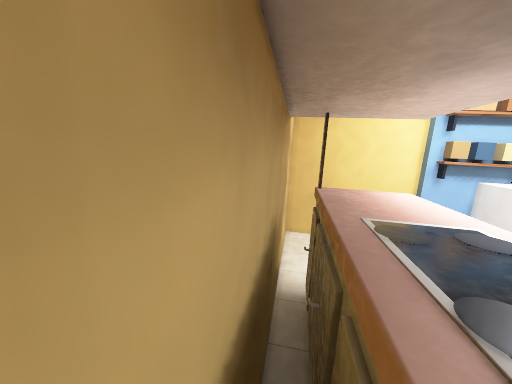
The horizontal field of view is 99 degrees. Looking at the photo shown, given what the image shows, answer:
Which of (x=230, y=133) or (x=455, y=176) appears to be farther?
(x=455, y=176)

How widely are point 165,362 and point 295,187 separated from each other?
313.3 cm

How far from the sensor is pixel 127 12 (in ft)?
0.390

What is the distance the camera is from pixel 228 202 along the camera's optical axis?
0.330 m

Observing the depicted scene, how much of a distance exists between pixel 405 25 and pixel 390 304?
0.579m

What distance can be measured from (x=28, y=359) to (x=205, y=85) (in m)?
0.222

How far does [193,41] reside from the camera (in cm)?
19.0

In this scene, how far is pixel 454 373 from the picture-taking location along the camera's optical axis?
284 millimetres

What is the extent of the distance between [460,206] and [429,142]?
0.907m

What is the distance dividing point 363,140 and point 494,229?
2.293 metres

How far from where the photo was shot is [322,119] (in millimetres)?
3007

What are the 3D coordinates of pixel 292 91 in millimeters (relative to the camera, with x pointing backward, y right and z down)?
(-1052, 175, -481)

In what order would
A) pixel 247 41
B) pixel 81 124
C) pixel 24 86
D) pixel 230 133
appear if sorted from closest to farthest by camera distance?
pixel 24 86
pixel 81 124
pixel 230 133
pixel 247 41

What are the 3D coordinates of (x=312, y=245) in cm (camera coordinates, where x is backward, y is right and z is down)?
(-151.8, 39.0, 37.0)

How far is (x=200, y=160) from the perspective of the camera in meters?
0.223

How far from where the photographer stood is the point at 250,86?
407 mm

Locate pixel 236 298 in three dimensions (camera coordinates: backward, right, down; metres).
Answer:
(-0.437, -0.039, 0.212)

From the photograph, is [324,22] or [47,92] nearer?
[47,92]

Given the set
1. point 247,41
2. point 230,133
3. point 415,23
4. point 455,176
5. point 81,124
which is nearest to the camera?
point 81,124

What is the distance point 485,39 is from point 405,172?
282.4cm

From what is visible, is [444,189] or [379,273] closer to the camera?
[379,273]

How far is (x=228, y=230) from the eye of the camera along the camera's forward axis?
343 millimetres

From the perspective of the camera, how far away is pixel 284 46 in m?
0.600
